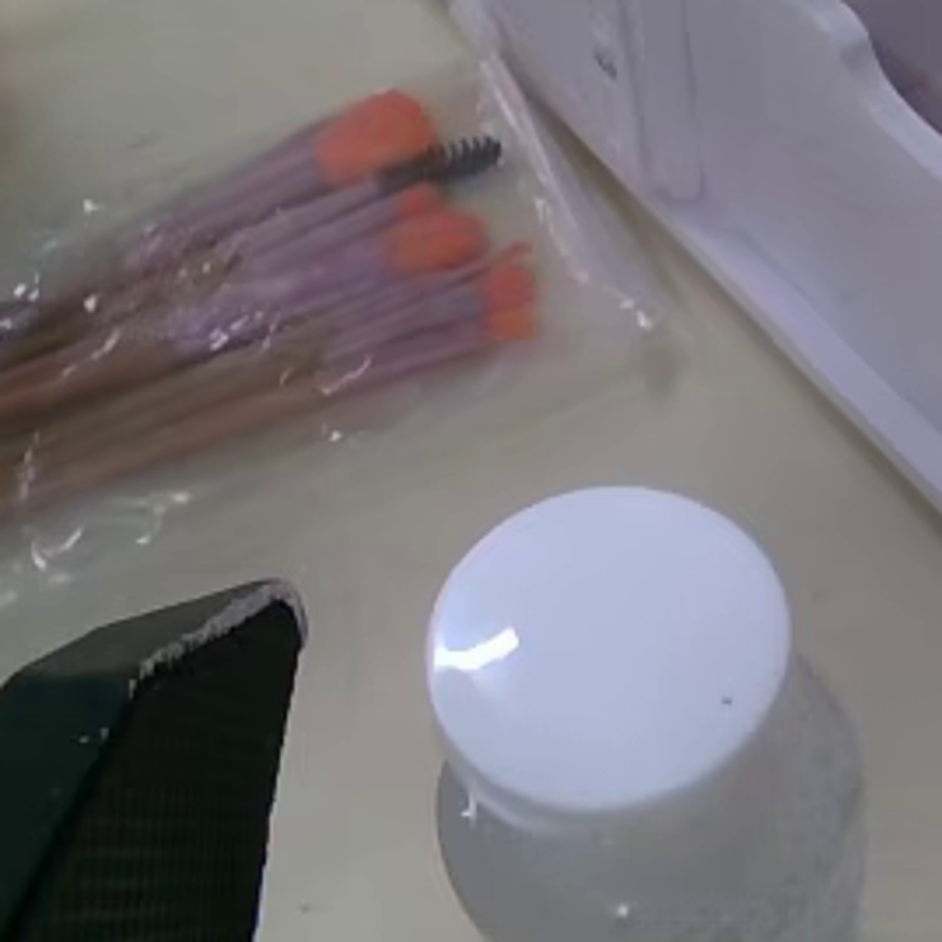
[request] What's the actual width across the white cap?
[reply] 2.2cm.
[request] How far is the white cap from me, looking through this camera?
[reply] 8.1cm.
[request] Which lies at the greater depth: the bottle at 649,807 or the organizer?
[reply] The organizer.
